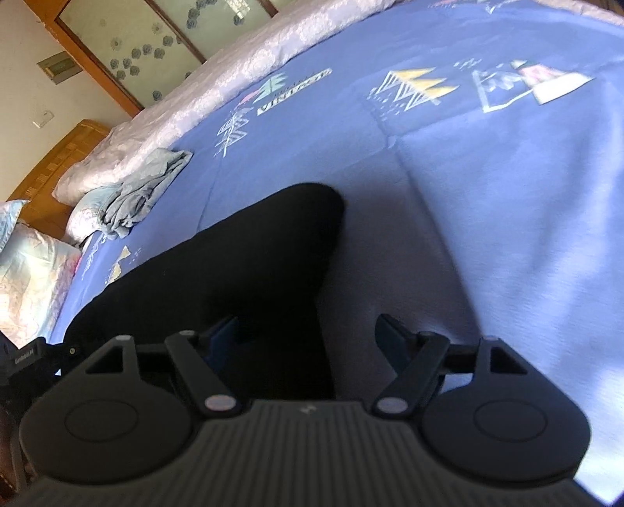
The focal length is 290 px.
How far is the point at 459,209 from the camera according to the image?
6.52 inches

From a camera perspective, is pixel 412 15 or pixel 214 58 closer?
pixel 412 15

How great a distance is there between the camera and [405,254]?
171mm

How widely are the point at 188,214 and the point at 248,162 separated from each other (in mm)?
119

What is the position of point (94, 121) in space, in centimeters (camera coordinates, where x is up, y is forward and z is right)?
(87.6, 144.5, -142.7)

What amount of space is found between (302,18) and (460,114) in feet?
2.237

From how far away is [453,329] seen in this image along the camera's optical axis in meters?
0.128

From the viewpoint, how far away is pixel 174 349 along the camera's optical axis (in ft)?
0.259

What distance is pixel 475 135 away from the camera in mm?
192

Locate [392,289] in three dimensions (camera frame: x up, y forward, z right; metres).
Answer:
(-0.022, 0.162, 0.050)

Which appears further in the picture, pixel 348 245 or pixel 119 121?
pixel 119 121

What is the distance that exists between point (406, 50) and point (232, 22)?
191.3cm

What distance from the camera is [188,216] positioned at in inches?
15.97

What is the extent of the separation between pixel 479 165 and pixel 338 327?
0.149 meters

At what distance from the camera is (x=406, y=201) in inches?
7.67

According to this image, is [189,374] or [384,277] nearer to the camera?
[189,374]

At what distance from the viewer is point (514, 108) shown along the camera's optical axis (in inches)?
7.19
